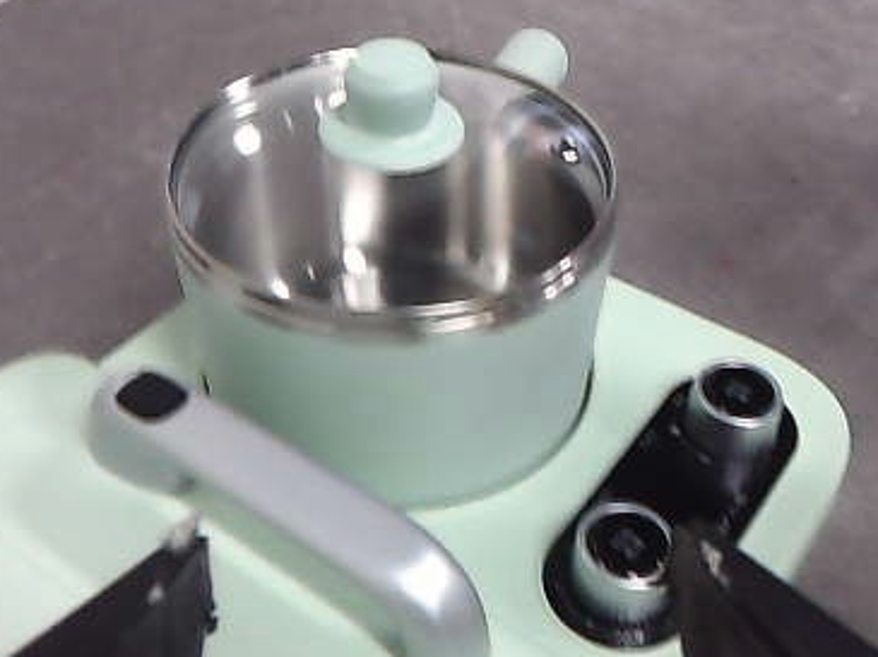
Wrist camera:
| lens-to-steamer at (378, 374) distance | 13 inches. |
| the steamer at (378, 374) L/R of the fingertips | Left. |
